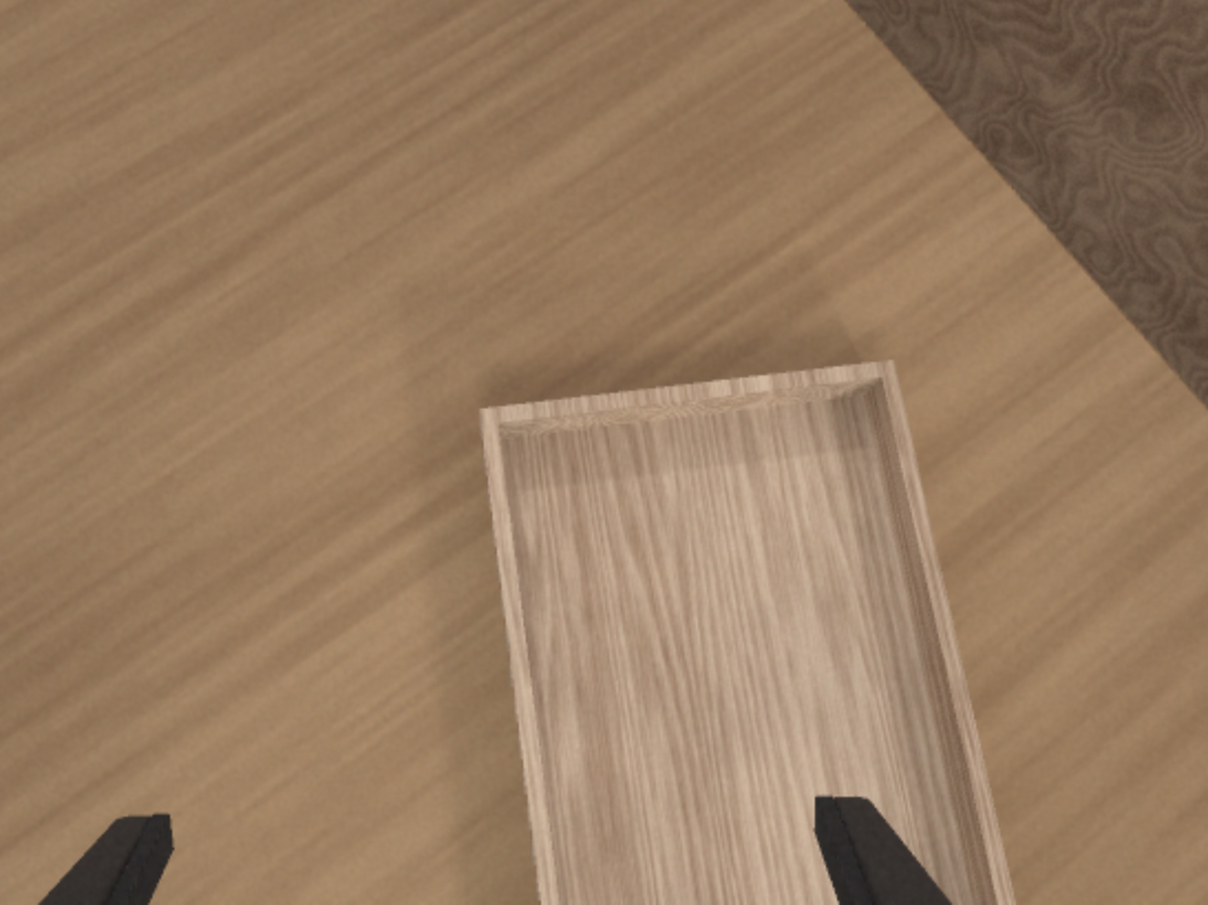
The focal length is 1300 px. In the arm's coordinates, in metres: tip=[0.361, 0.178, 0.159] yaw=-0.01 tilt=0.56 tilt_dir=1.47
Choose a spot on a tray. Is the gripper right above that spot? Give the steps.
Tray: at (729, 641)
Where the gripper would land: (490, 796)
Offset right in the image ~ 0.064 m
Offset up in the image ~ 0.038 m
Image right, in the arm's axes = (cos(yaw), sin(yaw)) = (cos(-0.01), sin(-0.01)) = (1.000, -0.010)
Image up, in the arm's axes = (-sin(yaw), cos(yaw)) = (0.010, 1.000)
Move = offset right * image right + offset up * image up = 0.064 * (1.000, -0.010) + 0.038 * (0.010, 1.000) = (0.064, 0.037) m
Goal = tip + move = (0.361, 0.178) + (0.064, 0.037) = (0.425, 0.215) m
Length of the move = sqrt(0.064**2 + 0.037**2) = 0.074 m
Lined up (within 0.02 m)? 0.074 >= 0.02, so no
